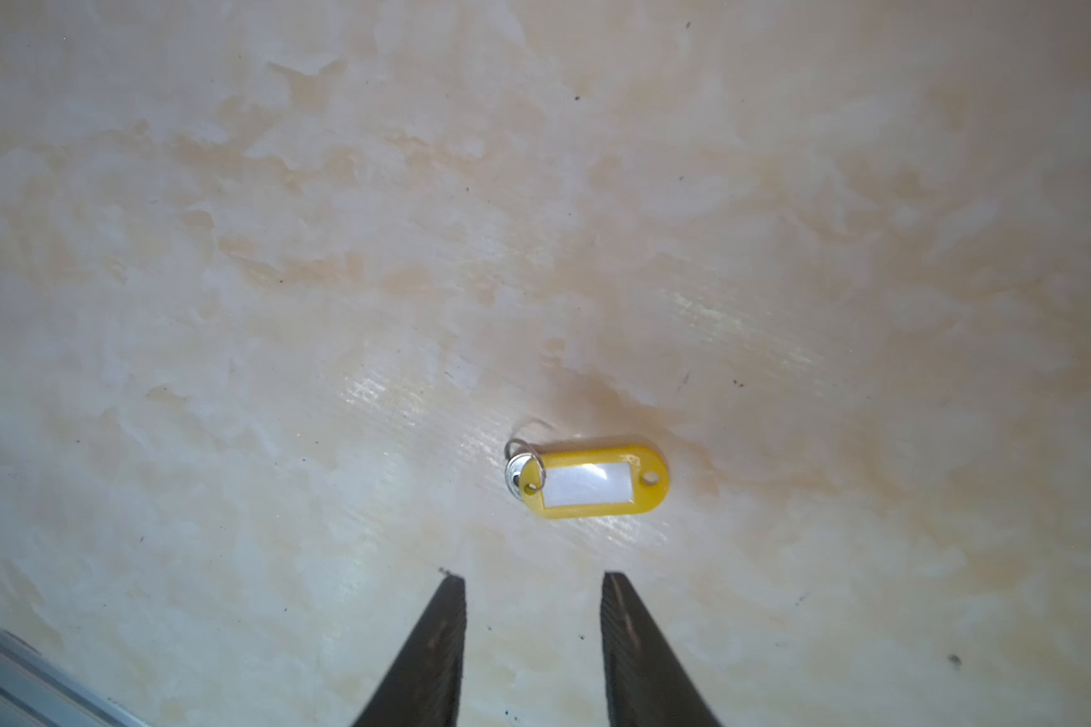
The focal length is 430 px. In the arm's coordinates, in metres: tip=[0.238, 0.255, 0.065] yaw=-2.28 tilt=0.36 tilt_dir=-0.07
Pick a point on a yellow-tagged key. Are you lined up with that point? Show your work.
Yellow-tagged key: at (591, 482)
Spot straight below the gripper: (560, 485)
Error right in the picture ≈ 0.010 m
Error up in the picture ≈ 0.002 m
Picture right, in the arm's axes = (cos(yaw), sin(yaw)) = (cos(-2.28), sin(-2.28)) = (-0.651, -0.759)
Picture up, in the arm's axes = (-sin(yaw), cos(yaw)) = (0.759, -0.651)
Move = error right · picture right + error up · picture up = 0.010 · (-0.651, -0.759) + 0.002 · (0.759, -0.651) = (-0.005, -0.009) m
New position = tip + move = (0.238, 0.255) + (-0.005, -0.009) = (0.233, 0.246) m
Distance to move = √((-0.005)² + (-0.009)²) = 0.010 m
Lined up (within 0.02 m)? 0.010 < 0.02, so yes
